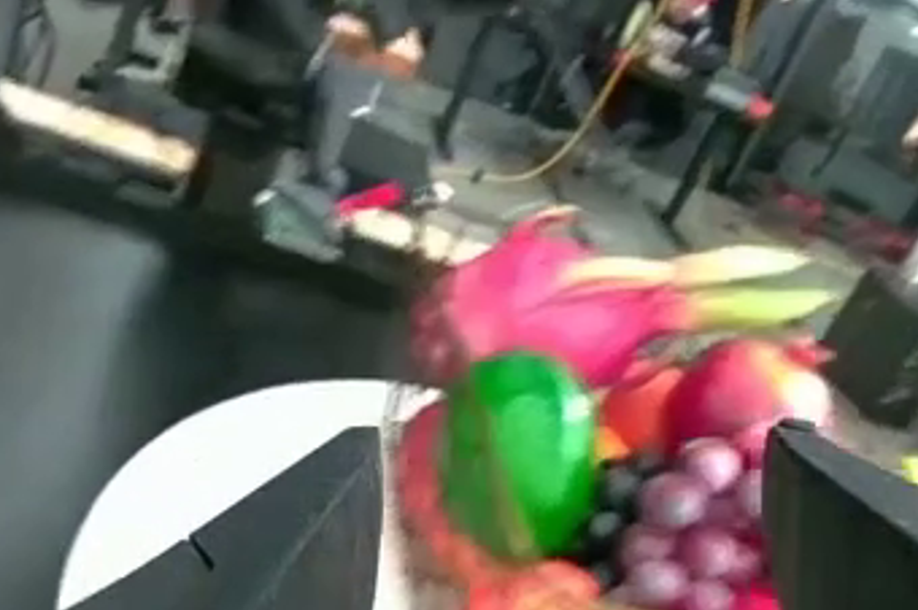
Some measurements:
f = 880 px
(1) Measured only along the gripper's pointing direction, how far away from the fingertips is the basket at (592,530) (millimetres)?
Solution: 195 millimetres.
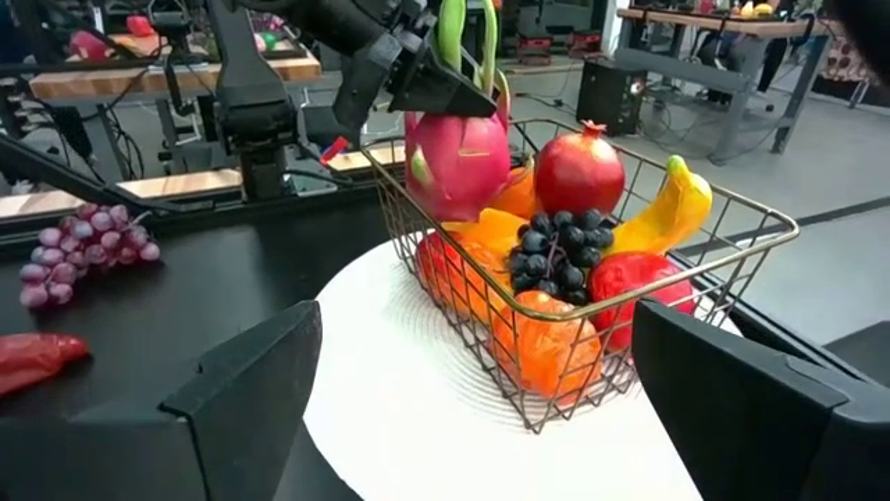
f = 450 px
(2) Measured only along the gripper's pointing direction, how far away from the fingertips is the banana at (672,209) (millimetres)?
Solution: 219 millimetres.
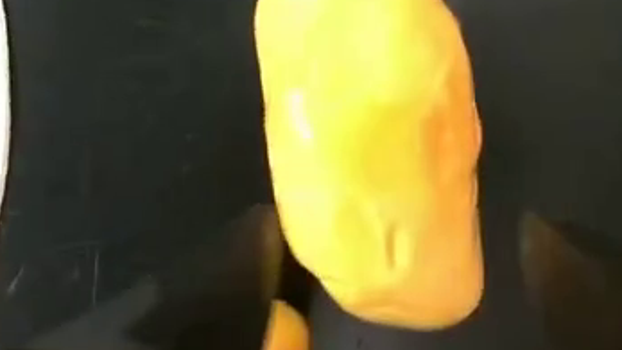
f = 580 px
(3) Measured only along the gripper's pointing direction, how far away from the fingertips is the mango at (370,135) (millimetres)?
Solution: 41 millimetres.
